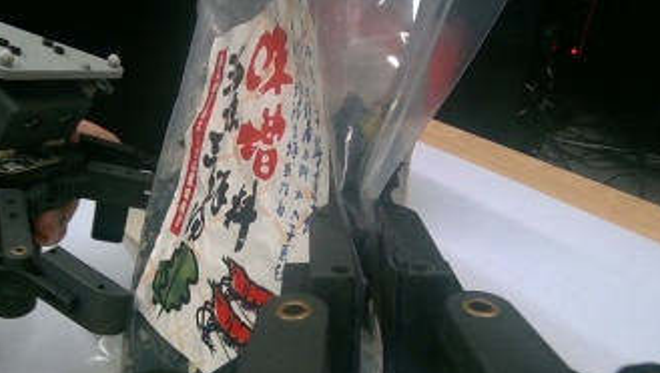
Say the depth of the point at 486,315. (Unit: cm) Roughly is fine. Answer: 6 cm.
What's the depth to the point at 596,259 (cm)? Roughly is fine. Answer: 38 cm.
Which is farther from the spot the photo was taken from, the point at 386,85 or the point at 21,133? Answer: The point at 21,133.
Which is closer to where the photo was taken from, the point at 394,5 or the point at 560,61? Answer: The point at 394,5.
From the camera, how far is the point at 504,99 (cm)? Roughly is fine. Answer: 167 cm.
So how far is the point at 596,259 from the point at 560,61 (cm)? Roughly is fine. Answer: 175 cm.
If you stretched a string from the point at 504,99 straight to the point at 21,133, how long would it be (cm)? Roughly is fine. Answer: 169 cm.
